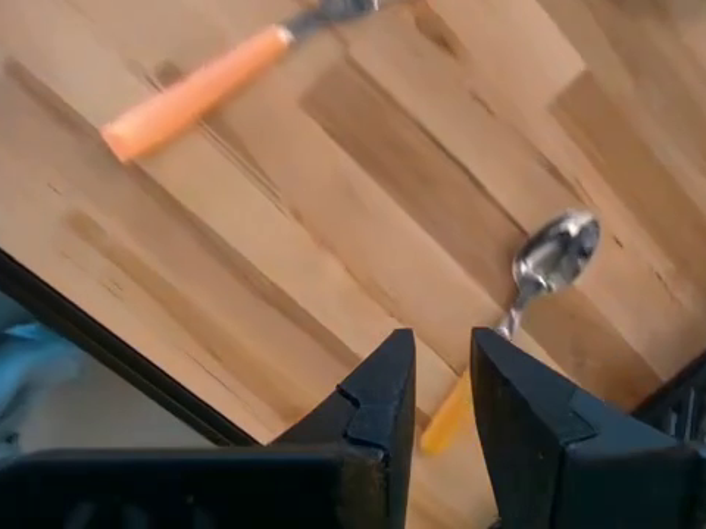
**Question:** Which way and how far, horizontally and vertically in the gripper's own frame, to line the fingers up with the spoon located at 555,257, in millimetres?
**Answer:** right by 84 / down by 43

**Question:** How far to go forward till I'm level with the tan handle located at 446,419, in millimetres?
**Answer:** 175

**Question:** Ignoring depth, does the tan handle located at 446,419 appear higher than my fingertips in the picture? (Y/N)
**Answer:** N

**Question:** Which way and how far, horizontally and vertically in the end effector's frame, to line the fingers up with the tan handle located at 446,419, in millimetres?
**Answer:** right by 20 / down by 159

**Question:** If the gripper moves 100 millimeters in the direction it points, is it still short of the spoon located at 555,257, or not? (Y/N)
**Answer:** Y

